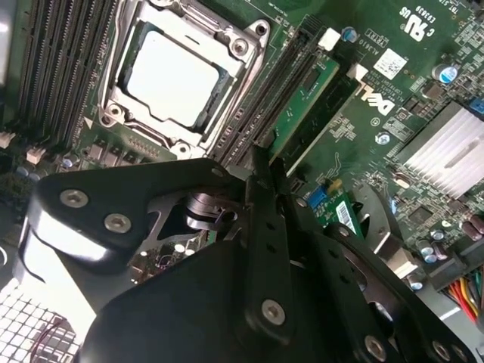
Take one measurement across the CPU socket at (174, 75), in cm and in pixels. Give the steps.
Physical size ≈ 7.3 cm
Opposite edges: (117, 58), (243, 96)
Apparent size = sqrt((243 - 117)^2 + (96 - 58)^2) = 132 px
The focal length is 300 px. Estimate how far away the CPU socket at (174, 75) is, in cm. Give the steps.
Distance from the camera = focal length * physical size / apparent size = 300 * 7.3 / 132 = 16.6 cm
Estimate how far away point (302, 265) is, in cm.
9.8
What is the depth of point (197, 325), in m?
0.06
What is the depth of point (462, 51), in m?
0.15
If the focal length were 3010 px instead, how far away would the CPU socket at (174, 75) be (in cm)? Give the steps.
Distance from the camera = focal length * physical size / apparent size = 3010 * 7.3 / 132 = 166.5 cm
